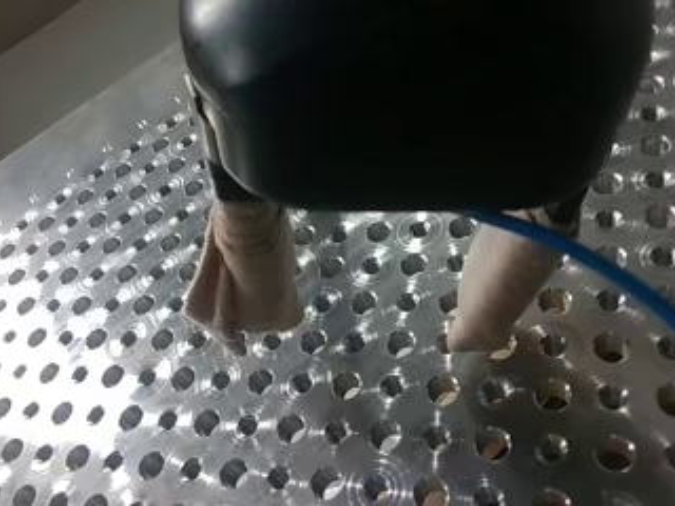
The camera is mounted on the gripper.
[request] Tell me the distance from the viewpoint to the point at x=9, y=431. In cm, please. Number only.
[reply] 22
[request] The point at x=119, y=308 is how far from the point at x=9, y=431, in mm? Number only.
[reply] 53
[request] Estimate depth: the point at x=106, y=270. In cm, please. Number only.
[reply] 25
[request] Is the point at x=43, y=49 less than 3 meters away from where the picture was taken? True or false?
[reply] true
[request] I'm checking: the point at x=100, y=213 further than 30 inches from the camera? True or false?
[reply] false
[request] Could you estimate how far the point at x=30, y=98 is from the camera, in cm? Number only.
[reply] 190
